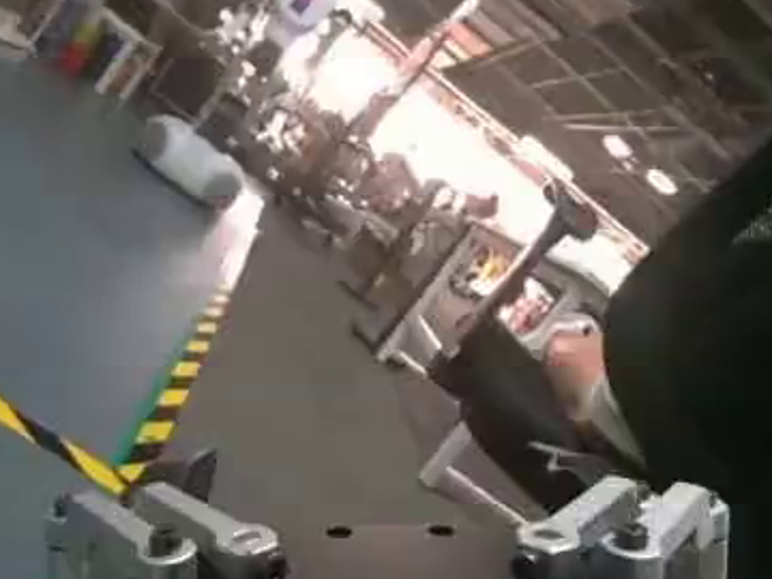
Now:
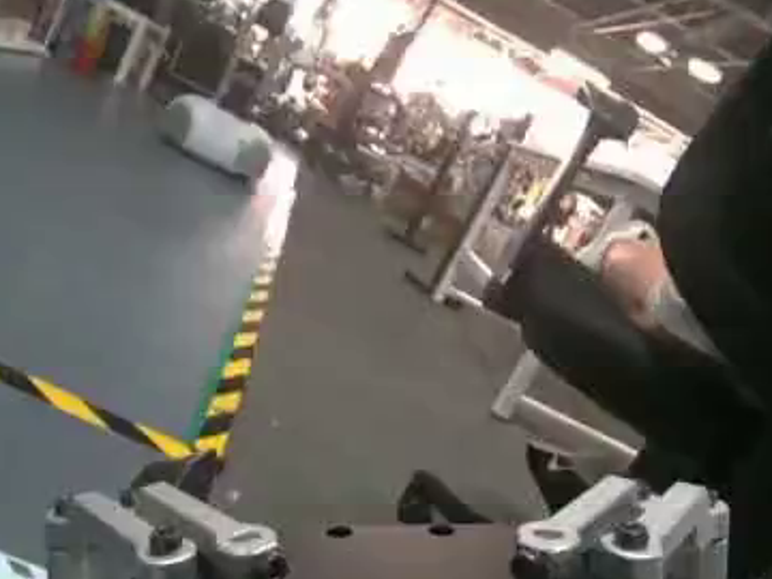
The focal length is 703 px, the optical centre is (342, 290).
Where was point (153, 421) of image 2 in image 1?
[81, 440]
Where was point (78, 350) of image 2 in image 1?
[14, 355]
